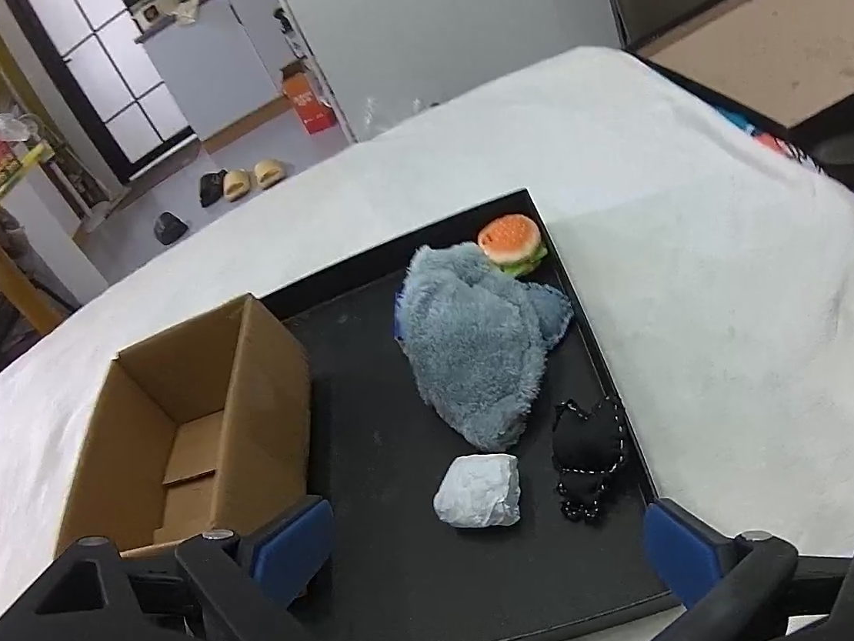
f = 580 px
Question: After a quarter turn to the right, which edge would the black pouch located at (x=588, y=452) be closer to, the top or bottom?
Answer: Bottom

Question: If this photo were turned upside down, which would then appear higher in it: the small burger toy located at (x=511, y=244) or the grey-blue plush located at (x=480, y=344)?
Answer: The grey-blue plush

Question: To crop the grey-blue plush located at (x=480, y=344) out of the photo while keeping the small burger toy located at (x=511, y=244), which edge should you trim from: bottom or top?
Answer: Bottom

